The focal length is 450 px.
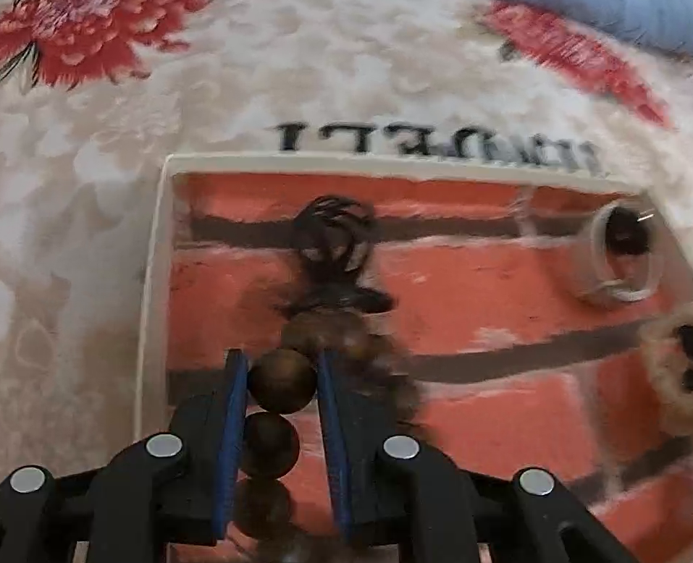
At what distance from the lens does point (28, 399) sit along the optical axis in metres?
0.146

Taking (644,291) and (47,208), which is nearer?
(47,208)

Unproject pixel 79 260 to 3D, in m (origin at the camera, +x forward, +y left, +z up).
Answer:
(0.186, 0.126, 0.009)

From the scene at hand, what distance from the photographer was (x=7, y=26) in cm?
29.7

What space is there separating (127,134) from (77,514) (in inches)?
9.38

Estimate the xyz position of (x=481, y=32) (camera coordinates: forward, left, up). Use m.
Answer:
(0.427, -0.159, 0.270)

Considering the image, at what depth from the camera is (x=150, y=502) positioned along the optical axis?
0.196 ft

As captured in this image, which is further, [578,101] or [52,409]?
[578,101]

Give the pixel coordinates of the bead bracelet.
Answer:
(278, 386)

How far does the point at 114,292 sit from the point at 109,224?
0.041 m

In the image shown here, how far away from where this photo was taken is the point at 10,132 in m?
0.221

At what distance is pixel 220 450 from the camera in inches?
3.02

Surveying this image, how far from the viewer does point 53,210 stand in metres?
0.197

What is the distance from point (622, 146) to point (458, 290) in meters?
0.273

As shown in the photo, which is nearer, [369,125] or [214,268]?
[214,268]

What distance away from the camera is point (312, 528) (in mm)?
148

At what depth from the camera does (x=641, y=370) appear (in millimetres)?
222

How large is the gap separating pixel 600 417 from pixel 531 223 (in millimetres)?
125
